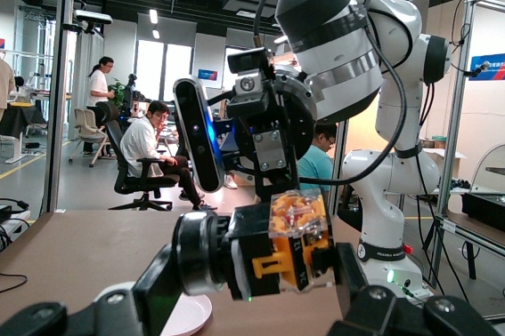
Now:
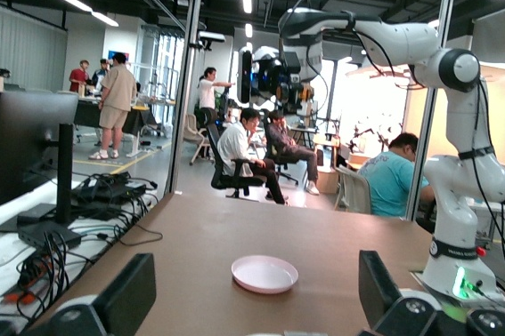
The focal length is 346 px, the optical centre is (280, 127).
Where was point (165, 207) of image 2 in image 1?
[36, 236]
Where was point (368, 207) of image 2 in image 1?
hidden
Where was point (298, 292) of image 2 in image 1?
[214, 328]
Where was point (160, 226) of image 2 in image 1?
[26, 264]
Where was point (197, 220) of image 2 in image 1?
[82, 247]
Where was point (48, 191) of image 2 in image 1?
out of view
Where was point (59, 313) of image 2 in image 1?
on the gripper
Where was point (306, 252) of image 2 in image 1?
hidden
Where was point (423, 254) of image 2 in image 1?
hidden
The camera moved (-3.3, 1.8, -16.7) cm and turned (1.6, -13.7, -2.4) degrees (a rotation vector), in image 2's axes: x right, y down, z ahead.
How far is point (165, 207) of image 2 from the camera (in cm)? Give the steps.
In image 1: (36, 236)
Lens distortion: small
Without the rotation = (36, 236) rotated by (-1.6, 13.7, 2.4) degrees = (139, 225)
Parallax in x = 139 - 165 = -26 px
Pixels from centre = 139 - 280 = -141 px
Depth = (focal length * move right - pixels from centre * move ahead) / parallax = (346 * (-3.3) - (-141) * (-16.7)) / (-26) = (-1141.8 - 2354.7) / (-26) = -3496.5 / (-26) = 134.5 cm
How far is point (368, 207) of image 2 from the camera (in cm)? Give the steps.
In image 1: hidden, so can't triangulate
Depth by eye ~ 213.0 cm
